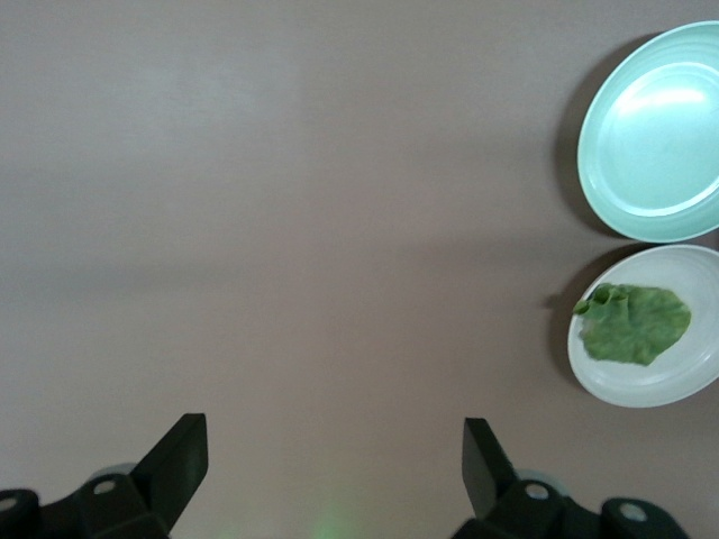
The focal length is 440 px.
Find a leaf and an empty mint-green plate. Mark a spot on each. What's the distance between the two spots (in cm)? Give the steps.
Leaf: pixel (631, 323), depth ≈ 47.7 cm
Empty mint-green plate: pixel (657, 135), depth ≈ 42.4 cm
Difference across the image ≈ 19.2 cm
Depth difference = 47.7 − 42.4 = 5.3 cm
Distance = √(difference across the image² + depth difference²) = √(19.2² + 5.3²) = 19.9 cm
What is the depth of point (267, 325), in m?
0.502
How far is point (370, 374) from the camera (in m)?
0.523
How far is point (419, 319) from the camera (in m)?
0.498
